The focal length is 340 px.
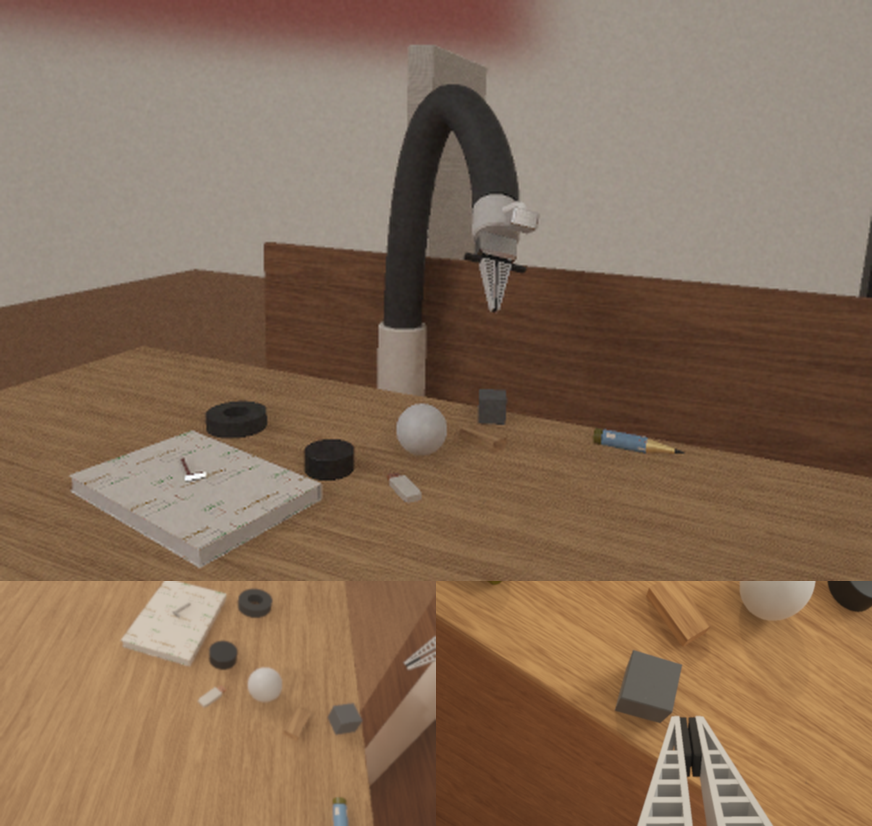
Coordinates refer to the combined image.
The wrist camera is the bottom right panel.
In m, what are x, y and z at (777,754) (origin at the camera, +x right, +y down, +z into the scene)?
(0.096, 0.039, 0.260)

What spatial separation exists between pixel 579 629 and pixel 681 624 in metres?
0.077

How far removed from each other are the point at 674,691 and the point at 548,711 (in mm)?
919

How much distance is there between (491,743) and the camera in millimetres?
1007

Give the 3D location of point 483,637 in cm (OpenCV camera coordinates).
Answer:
(-11.9, -4.6, 23.5)

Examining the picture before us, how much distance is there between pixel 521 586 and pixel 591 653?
0.072 m

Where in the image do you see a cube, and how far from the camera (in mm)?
[649, 687], 215 mm

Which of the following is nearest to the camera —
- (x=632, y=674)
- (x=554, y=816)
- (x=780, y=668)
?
(x=632, y=674)

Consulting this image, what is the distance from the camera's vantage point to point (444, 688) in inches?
40.13

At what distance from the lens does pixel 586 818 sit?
1.010 m

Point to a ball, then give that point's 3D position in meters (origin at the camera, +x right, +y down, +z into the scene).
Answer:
(776, 593), at (0.090, -0.081, 0.245)

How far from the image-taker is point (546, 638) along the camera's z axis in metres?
0.245

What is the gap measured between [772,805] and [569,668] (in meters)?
0.179

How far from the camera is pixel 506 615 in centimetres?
24.3

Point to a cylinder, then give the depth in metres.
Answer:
(858, 588), 0.294 metres

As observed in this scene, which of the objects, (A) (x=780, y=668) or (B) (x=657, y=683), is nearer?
(B) (x=657, y=683)

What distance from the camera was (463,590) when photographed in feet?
0.789

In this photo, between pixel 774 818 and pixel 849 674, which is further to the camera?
pixel 849 674

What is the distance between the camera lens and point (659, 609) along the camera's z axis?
0.870ft

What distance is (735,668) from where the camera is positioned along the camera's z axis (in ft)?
0.893
